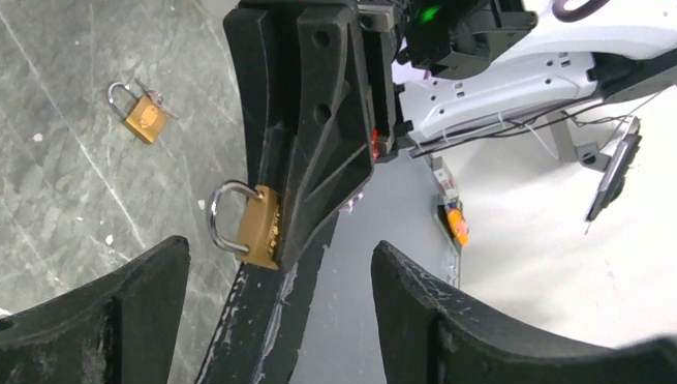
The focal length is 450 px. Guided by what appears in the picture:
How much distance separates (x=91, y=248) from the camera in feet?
1.093

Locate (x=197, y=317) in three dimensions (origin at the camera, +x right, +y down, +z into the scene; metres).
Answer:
(-0.131, 0.116, 0.403)

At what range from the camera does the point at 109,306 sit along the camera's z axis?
0.085 m

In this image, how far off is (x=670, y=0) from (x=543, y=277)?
1.434m

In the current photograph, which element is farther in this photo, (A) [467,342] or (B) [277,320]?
(B) [277,320]

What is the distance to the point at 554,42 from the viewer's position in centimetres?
36.5

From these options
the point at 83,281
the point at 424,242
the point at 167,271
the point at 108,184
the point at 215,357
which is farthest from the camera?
the point at 424,242

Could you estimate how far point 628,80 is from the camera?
0.440 metres

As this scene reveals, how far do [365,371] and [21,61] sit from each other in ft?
1.725

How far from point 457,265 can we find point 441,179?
0.192m

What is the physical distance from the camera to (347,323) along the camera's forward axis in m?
0.598

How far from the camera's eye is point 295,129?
23.2cm

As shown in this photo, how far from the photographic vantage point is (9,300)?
0.277m

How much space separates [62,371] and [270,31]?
0.172 metres

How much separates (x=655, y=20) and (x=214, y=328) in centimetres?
45.0

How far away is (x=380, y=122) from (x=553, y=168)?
3.576 ft

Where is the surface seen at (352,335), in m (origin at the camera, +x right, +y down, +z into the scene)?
(0.018, 0.192, 0.600)

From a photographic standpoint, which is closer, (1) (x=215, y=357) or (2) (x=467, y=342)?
(2) (x=467, y=342)

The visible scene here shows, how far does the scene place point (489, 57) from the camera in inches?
12.34

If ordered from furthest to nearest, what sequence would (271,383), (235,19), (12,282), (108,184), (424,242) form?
(424,242), (271,383), (108,184), (12,282), (235,19)

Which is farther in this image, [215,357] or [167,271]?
[215,357]

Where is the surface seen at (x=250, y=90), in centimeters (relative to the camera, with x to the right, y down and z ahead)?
(-4.3, -5.0, 21.6)

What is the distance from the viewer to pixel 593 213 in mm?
753
